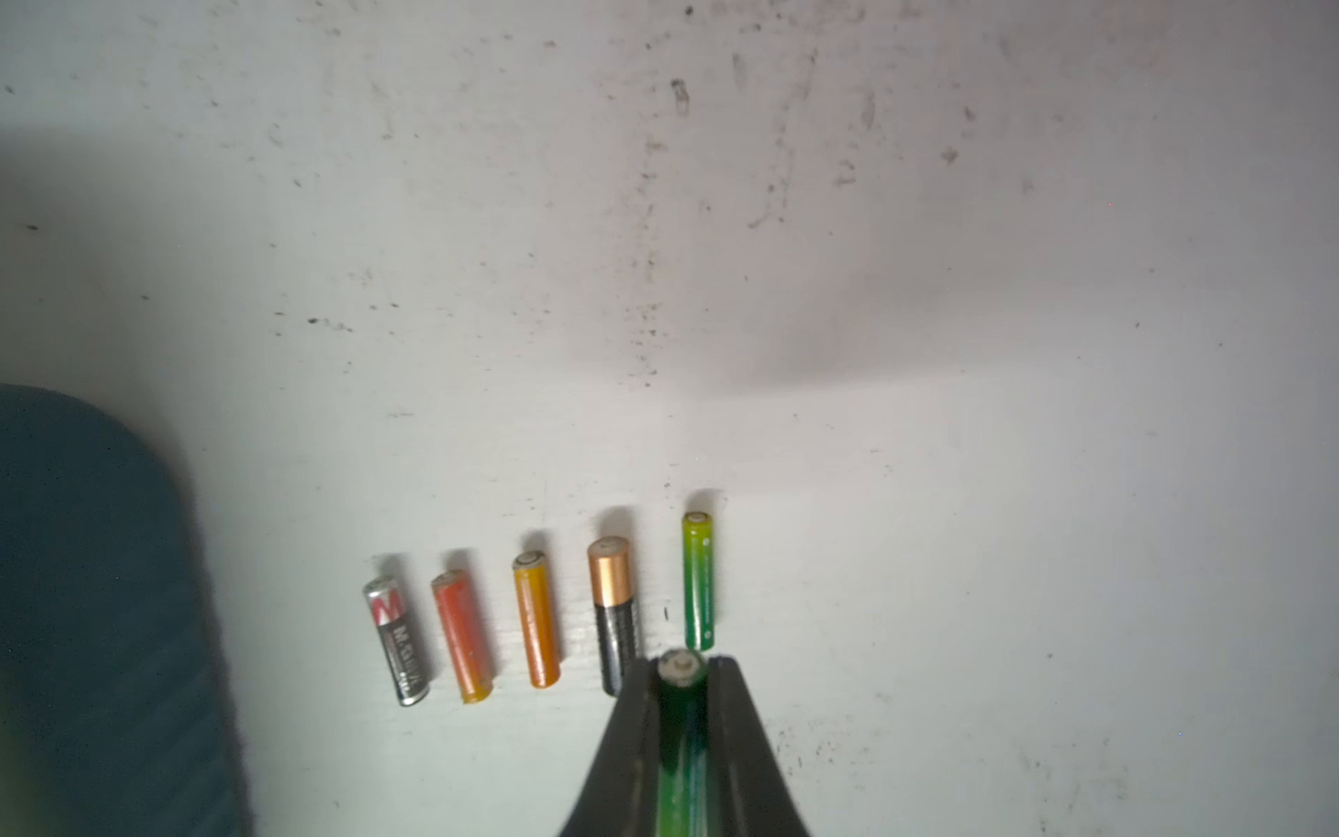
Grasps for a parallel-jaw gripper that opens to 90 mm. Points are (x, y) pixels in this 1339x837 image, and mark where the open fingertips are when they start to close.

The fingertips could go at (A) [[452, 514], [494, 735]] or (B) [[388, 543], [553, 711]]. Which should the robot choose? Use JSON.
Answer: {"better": "A", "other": "slips"}

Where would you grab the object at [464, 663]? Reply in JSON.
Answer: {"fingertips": [[447, 506], [488, 743]]}

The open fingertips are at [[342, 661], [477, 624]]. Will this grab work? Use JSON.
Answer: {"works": false, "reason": "blocked"}

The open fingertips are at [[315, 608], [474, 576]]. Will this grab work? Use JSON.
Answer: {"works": false, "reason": "blocked"}

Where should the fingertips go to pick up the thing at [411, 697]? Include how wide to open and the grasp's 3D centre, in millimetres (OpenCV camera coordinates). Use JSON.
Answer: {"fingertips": [[377, 552], [432, 709]], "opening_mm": 58, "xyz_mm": [-91, 70, 163]}

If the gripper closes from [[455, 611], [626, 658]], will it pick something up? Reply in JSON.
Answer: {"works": false, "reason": "blocked"}

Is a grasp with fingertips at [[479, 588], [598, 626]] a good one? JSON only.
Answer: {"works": false, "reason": "blocked"}

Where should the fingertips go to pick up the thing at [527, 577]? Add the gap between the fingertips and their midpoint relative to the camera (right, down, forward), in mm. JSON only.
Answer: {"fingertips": [[538, 496], [545, 722]], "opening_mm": 80, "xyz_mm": [-44, 63, 162]}

